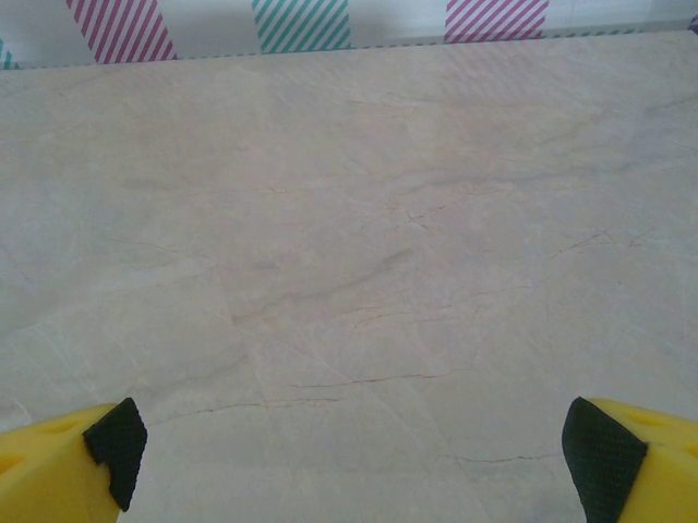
Depth ordering question: the spot at column 621, row 77 in front of the spot at column 505, row 371 relative to the camera?
Answer:
no
The spot at column 507, row 107 is further than the spot at column 380, row 505 by how much (cm)? Reply in plain English.
Answer:
My estimate is 15.4 centimeters.
i need the depth for the spot at column 144, row 412
(Unit: cm) Reply in plain English.
Answer:
Close to 17.7 centimeters.
Could you check which is nearer to the camera, the spot at column 500, row 323 or the spot at column 191, row 144? Reply in plain English.
Answer:
That would be the spot at column 500, row 323.
From the spot at column 144, row 412, how far is the spot at column 507, row 107 (cm)? Reply in plain English.
Answer:
That's roughly 29.2 centimeters.
Measure the spot at column 191, row 144 to the spot at column 500, row 323, straight line. (Unit: cm) Reply in plain English.
Answer:
Best guess: 24.0 centimeters.
